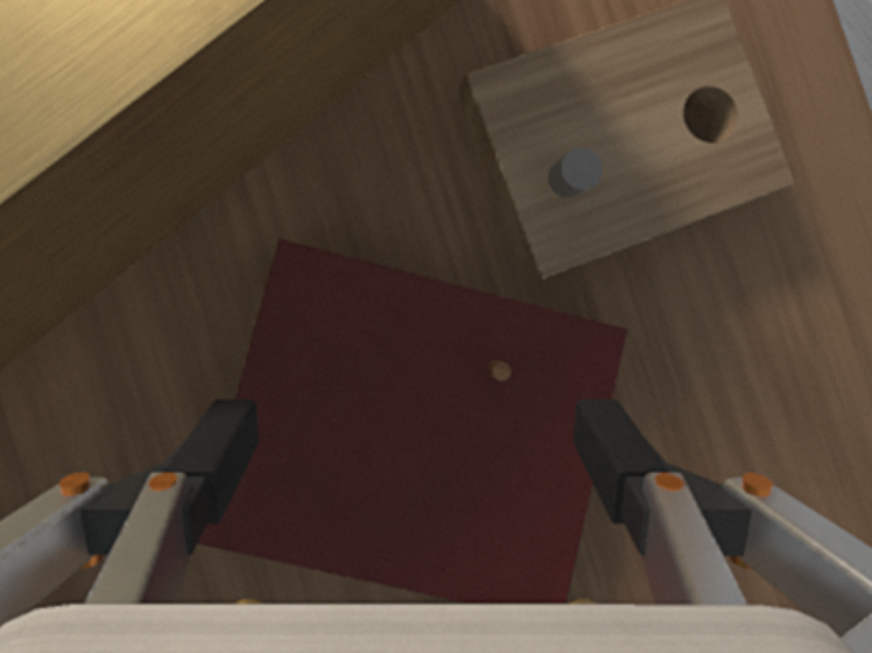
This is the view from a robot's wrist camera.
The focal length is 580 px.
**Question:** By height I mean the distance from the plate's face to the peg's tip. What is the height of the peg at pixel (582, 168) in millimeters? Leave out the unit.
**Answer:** 12

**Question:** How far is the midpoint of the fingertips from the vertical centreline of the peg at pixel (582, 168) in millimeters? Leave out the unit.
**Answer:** 80

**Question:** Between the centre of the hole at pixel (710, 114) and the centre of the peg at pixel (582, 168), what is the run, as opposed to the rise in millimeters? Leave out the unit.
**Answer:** 49

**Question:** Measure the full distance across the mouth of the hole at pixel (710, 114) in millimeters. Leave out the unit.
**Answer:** 18

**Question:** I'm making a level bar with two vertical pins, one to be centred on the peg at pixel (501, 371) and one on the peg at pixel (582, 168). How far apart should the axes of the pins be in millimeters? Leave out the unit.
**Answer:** 60

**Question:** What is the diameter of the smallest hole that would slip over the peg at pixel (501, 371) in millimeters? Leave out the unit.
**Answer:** 5

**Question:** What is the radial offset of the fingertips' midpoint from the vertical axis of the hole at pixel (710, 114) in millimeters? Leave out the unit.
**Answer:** 126

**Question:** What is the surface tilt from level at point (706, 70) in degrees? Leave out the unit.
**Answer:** 0

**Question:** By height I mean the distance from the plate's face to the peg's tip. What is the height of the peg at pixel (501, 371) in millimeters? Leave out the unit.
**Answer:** 7

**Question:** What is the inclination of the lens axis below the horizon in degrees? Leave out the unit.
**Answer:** 83

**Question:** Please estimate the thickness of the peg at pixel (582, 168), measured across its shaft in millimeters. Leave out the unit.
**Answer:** 12

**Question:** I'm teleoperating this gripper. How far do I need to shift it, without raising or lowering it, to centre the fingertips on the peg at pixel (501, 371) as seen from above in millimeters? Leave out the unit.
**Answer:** 28

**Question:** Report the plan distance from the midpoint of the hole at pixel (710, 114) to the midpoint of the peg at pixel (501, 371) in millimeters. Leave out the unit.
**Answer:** 101

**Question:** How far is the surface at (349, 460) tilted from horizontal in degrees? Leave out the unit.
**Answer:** 0

